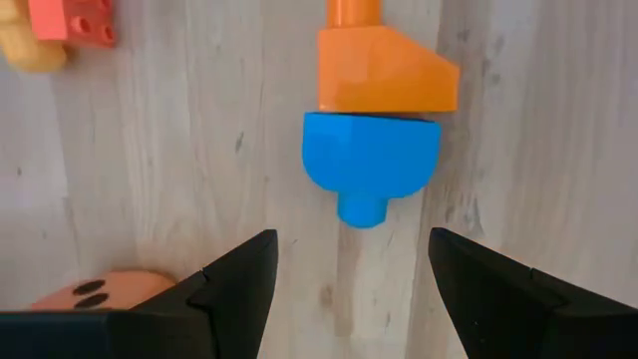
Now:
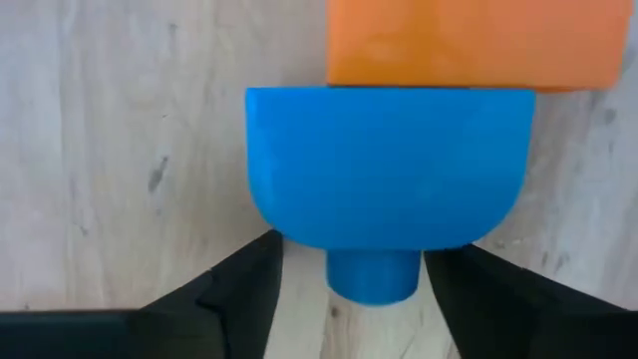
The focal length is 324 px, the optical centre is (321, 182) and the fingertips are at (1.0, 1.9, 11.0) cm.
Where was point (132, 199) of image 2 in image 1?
[226, 157]
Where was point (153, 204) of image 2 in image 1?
[237, 159]
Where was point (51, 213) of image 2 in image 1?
[186, 169]
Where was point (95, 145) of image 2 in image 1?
[207, 129]
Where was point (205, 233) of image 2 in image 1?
[267, 175]
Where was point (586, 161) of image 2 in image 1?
[486, 108]
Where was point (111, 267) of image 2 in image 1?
[218, 198]
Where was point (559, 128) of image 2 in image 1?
[466, 89]
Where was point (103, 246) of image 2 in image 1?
[213, 186]
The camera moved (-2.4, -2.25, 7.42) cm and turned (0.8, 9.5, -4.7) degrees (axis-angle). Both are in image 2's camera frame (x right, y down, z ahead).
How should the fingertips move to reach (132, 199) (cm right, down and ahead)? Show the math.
Match in image 1: (226, 157)
Lens distortion: small
With the camera's turn undone = (226, 157) rotated by (-0.8, -9.5, 4.7) degrees = (167, 150)
Parallax in y = 150 − 199 = -49 px
Pixels from centre = 150 − 182 = -32 px
Depth = (focal length × move down − pixels from centre × move ahead) ÷ parallax = (324 × (-2.25) − (-32) × 7.42) ÷ (-49) = (-729 − (-237.44)) ÷ (-49) = -491.56 ÷ (-49) = 10.0 cm
Right of the camera = (x − centre x) × depth ÷ focal length = (132 − 321) × 10.0 ÷ 324 = -5.8 cm
Down from the camera = (y − centre y) × depth ÷ focal length = (199 − 182) × 10.0 ÷ 324 = 0.5 cm
From the fingertips = (right, down, depth) − fingertips = (-5.8, 0.5, 10.0) − (1.0, 1.9, 11.0) = (-6.8, -1.4, -1.0) cm
Is that point where the fingertips would close? no
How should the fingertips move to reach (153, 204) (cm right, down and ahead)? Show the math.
Match in image 1: (237, 159)
Lens distortion: small
With the camera's turn undone = (237, 159) rotated by (-0.8, -9.5, 4.7) degrees = (179, 153)
Parallax in y = 153 − 204 = -51 px
Pixels from centre = 153 − 182 = -29 px
Depth = (focal length × move down − pixels from centre × move ahead) ÷ parallax = (324 × (-2.25) − (-29) × 7.42) ÷ (-51) = (-729 − (-215.18)) ÷ (-51) = -513.82 ÷ (-51) = 10.1 cm
Right of the camera = (x − centre x) × depth ÷ focal length = (153 − 321) × 10.1 ÷ 324 = -5.2 cm
Down from the camera = (y − centre y) × depth ÷ focal length = (204 − 182) × 10.1 ÷ 324 = 0.7 cm
From the fingertips = (right, down, depth) − fingertips = (-5.2, 0.7, 10.1) − (1.0, 1.9, 11.0) = (-6.2, -1.2, -0.9) cm
Is that point where the fingertips would close? no
